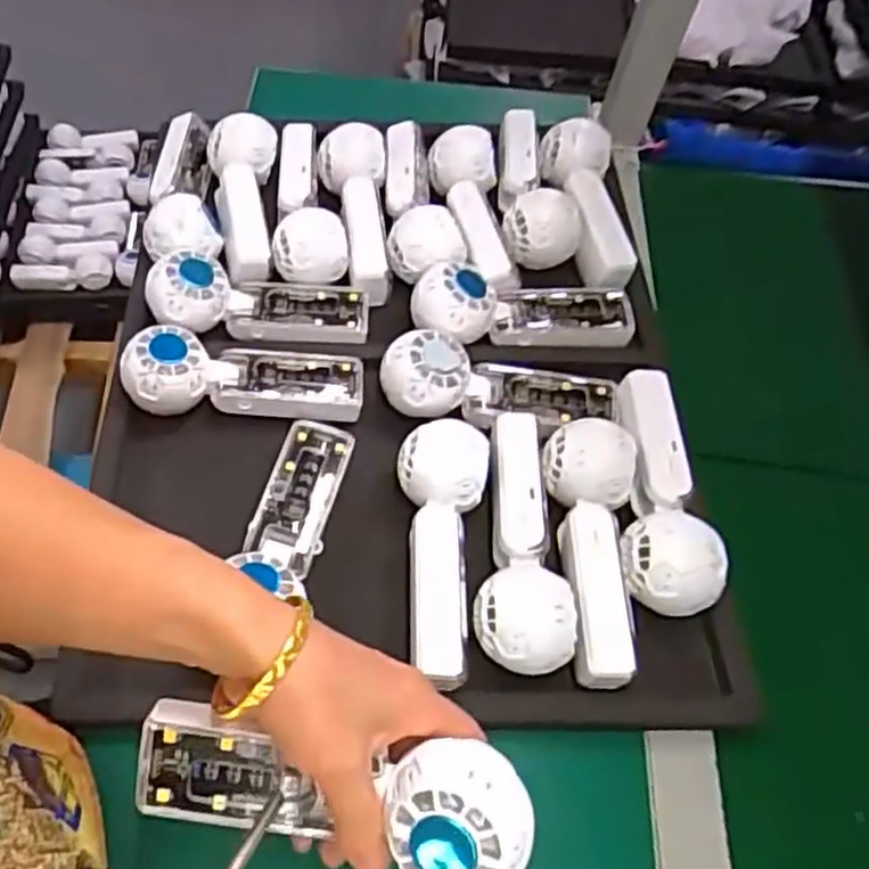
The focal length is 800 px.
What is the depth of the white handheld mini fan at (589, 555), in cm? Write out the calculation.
Edge pixels: (589, 418), (589, 689)
True span ≈ 17.4 cm
Span in the image = 689 - 418 = 271 px
Depth = focal length · true span / span in the image = 800 · 17.4 / 271 = 51.4 cm
